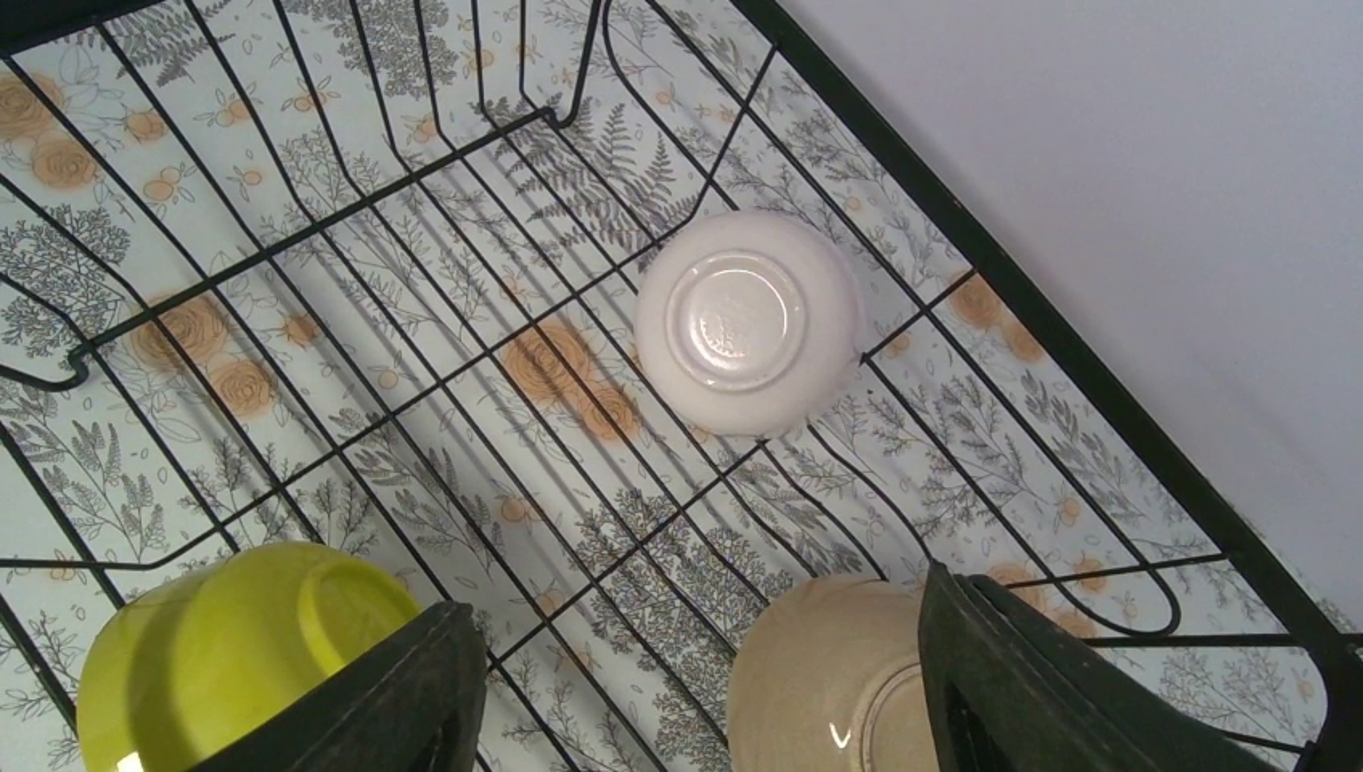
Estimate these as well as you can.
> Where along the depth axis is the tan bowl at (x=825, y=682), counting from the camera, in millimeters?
254
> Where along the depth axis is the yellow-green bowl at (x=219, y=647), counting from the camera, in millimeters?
188
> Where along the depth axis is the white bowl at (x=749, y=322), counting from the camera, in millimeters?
291
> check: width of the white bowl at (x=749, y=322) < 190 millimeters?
yes
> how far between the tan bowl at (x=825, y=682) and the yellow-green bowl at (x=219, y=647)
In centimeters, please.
20
